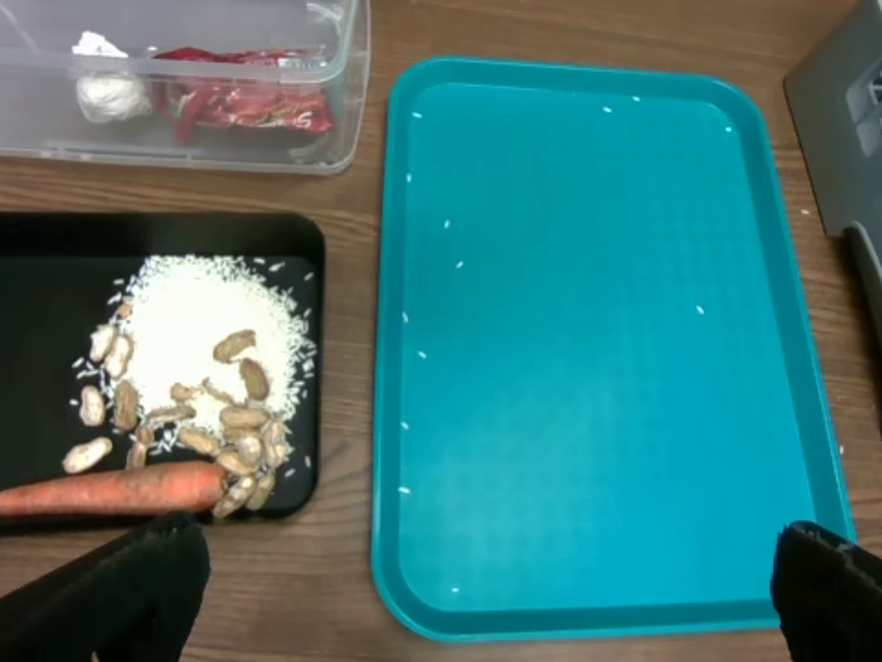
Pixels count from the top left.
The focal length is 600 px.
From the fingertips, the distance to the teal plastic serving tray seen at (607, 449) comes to 0.305m.
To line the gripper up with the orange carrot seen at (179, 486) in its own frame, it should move 0.170m to the left and 0.144m down.
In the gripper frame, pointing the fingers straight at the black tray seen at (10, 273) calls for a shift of 0.305m to the left and 0.059m down.
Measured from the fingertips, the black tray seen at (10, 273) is 0.419m away.
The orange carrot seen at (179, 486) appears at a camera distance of 0.322m.
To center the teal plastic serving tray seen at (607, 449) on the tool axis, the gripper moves 0.075m to the right and 0.166m down.
